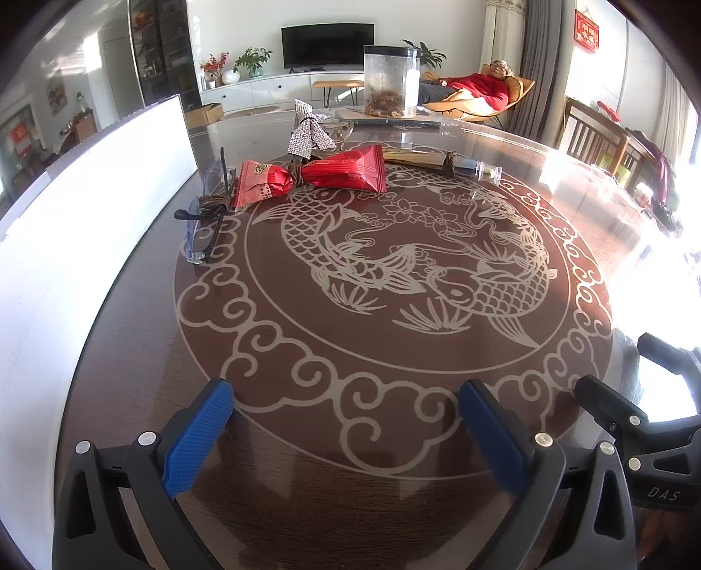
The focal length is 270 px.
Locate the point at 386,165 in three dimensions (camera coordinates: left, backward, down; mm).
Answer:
(-44, -241, -138)

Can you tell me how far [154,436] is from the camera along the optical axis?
63 mm

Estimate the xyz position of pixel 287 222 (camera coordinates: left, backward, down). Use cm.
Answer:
(4.0, -18.5, -5.9)

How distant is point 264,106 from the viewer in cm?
209.2

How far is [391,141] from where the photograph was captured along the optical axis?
0.29 metres

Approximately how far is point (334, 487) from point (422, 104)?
1898 millimetres

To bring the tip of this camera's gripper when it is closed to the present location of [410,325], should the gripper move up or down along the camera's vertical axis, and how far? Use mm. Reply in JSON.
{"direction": "up", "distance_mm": 24}

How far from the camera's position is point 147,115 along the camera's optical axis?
14.7 cm

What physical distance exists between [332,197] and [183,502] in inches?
8.83

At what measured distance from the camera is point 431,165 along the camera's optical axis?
8.94 inches

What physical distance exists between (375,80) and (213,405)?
43.3 cm

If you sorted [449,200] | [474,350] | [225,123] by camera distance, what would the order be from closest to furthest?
[474,350] → [449,200] → [225,123]

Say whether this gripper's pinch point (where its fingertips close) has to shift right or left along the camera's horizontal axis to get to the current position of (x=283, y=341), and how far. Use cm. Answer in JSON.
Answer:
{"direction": "left", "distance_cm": 2.9}

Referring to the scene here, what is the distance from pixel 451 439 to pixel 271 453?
7.7cm

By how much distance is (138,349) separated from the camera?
0.412 feet

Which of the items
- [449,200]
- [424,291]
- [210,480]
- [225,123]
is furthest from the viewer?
[225,123]

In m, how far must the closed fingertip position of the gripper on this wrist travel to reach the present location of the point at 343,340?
0.02

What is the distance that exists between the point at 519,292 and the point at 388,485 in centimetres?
13.8

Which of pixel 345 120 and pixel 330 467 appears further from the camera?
pixel 345 120

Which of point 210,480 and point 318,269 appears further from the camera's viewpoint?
point 318,269

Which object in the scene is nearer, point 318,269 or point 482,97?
point 318,269

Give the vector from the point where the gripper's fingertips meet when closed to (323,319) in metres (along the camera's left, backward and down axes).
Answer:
(0.010, -0.007, -0.027)

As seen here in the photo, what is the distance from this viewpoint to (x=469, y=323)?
0.14 metres

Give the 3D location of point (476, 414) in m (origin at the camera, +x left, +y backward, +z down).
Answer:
(-0.052, -0.090, 0.043)

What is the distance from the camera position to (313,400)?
0.11 metres

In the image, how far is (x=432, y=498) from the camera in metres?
0.09

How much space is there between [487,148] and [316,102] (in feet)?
8.20
